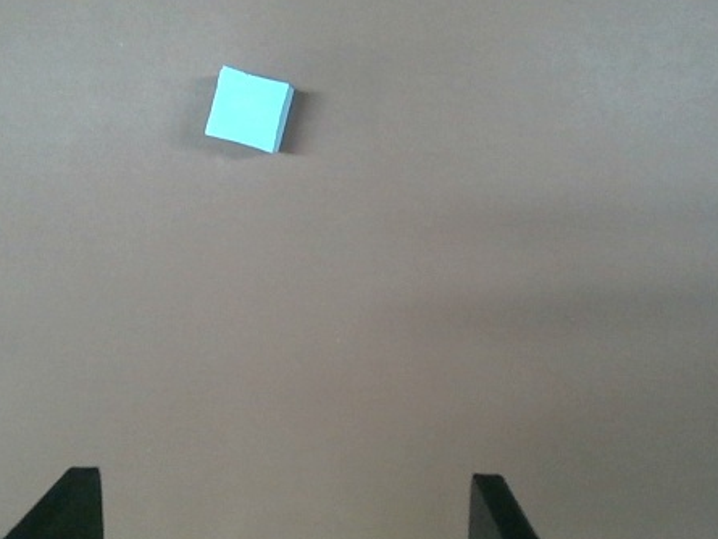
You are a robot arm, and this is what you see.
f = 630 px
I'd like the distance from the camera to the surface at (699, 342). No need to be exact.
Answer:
About 0.64 meters.
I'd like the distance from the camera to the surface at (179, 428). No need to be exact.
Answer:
About 0.64 meters.
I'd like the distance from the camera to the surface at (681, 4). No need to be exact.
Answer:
About 0.58 meters.
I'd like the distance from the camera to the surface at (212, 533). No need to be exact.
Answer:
About 0.66 meters.
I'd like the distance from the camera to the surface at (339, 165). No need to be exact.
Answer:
About 0.59 meters.
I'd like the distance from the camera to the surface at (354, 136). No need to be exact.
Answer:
About 0.59 meters.
